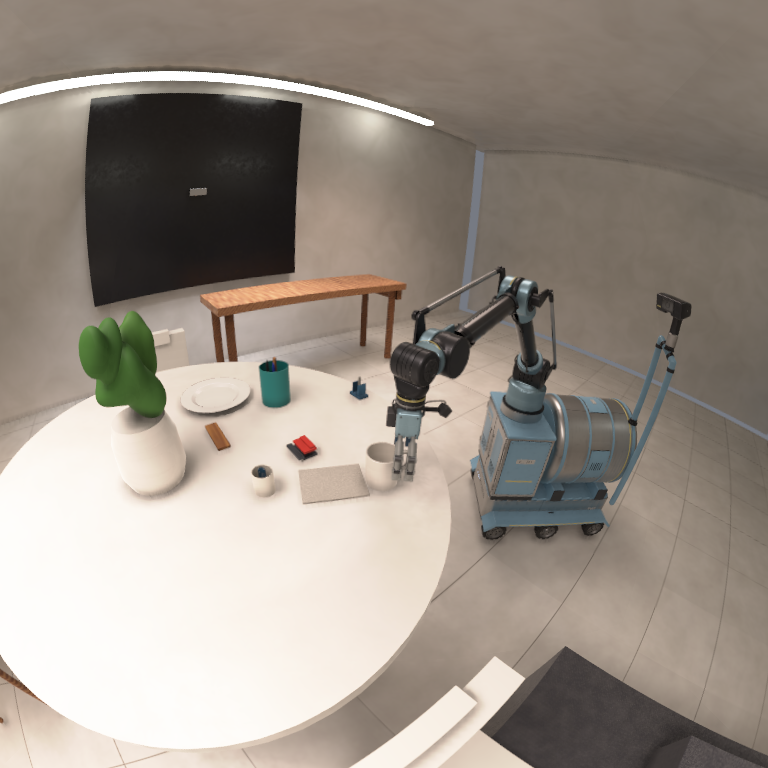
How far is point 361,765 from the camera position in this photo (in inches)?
8.91

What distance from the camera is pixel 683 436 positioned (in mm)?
2473

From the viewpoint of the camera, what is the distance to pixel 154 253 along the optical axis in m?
2.354

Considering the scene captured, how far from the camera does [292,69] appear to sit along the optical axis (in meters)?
2.026

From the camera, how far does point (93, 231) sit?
6.284 ft

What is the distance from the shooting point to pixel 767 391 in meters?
2.426

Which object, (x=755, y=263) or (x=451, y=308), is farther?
(x=451, y=308)

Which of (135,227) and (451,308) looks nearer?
(135,227)

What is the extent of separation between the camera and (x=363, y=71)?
212.5cm

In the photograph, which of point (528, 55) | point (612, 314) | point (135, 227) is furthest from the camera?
point (612, 314)

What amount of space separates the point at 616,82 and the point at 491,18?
3.530ft

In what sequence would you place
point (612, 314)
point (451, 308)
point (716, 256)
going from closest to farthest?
point (716, 256), point (612, 314), point (451, 308)

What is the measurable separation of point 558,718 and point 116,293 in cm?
349.2

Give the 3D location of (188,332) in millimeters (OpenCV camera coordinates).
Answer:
(-1823, -480, 2925)

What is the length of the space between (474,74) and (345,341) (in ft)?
9.883

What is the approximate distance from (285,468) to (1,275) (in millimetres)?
3041

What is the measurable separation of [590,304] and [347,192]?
3438mm

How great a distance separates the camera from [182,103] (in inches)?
74.91

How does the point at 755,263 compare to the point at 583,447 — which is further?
the point at 755,263

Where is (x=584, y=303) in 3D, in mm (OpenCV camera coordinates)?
(2753, -1105, 4228)

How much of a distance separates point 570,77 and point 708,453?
334.3 cm

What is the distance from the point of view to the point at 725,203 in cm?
231.9

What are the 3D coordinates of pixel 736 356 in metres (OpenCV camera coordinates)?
(4.233, -0.330, 2.718)
